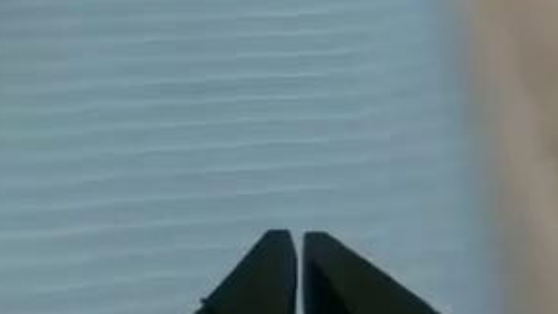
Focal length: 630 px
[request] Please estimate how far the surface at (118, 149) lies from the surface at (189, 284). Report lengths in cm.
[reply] 4.7 cm
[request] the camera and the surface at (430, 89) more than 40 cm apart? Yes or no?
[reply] no
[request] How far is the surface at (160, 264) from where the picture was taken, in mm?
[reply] 180 mm
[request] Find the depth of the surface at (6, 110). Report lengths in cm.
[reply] 19.1 cm
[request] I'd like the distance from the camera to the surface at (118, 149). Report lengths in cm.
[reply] 19.1 cm
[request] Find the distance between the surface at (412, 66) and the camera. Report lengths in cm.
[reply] 21.7 cm
